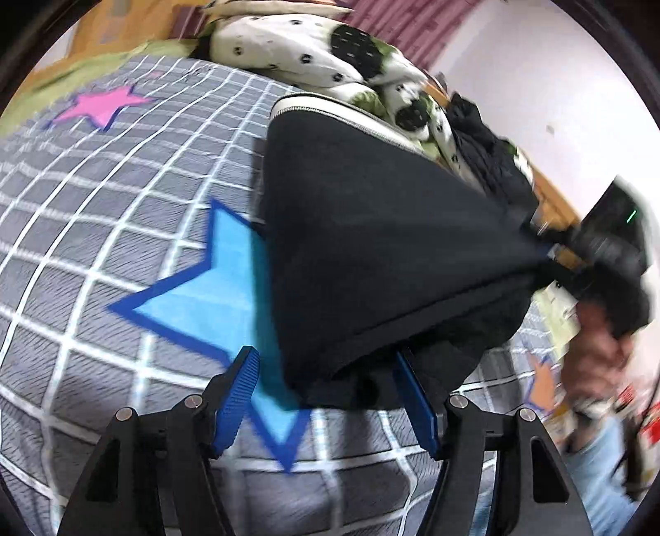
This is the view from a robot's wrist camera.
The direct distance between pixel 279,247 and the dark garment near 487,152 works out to 975 millimeters.
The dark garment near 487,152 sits 704 millimeters from the camera.
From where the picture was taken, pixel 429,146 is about 695 millimeters away.
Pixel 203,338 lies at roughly 106 millimeters from the camera.
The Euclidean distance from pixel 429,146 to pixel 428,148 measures 12 millimeters.
